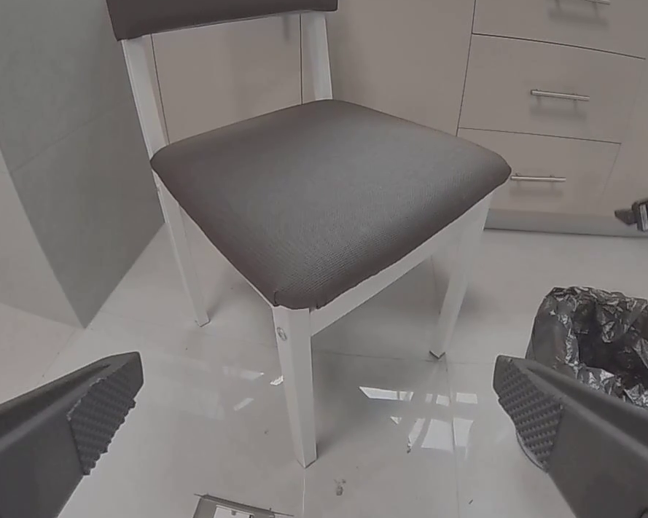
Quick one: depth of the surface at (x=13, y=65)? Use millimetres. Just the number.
444
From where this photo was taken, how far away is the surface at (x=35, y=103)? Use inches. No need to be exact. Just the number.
20
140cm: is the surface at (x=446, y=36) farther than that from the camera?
Nope.
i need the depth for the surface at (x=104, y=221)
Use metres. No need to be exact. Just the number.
0.80
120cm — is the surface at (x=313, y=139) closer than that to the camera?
Yep.
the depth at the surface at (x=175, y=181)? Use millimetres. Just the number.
438
